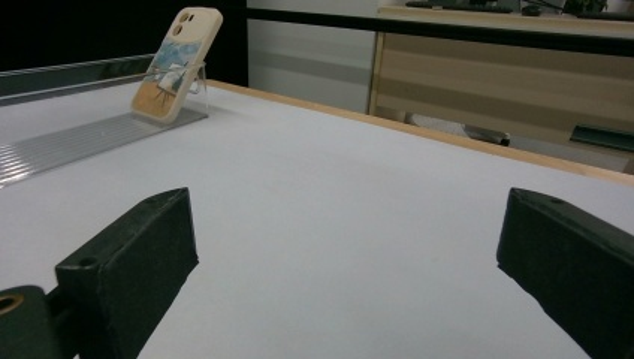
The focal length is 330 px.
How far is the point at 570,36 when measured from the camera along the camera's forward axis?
84.6 centimetres

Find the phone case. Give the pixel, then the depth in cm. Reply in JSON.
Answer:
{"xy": [177, 63], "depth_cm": 42.1}

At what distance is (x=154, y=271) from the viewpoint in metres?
0.07

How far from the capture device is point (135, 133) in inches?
15.14

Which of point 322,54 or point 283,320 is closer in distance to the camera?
point 283,320

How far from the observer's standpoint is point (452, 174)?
0.34 meters

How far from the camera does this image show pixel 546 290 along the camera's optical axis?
3.16 inches

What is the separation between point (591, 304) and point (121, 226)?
101mm

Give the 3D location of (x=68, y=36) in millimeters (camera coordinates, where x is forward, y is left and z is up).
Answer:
(1090, 839, 482)

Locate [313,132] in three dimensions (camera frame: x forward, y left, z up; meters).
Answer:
(0.423, 0.004, 0.061)

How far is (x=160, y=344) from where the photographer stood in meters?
0.16

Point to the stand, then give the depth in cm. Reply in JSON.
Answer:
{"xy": [74, 141], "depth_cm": 35.3}

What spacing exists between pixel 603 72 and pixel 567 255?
1.40m

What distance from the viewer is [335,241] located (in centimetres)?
24.0

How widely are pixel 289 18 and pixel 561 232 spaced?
135.2 centimetres

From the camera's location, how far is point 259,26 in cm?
168.9

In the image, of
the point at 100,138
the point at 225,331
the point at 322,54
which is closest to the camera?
the point at 225,331

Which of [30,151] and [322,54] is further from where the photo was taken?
[322,54]

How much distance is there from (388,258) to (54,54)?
4.399ft
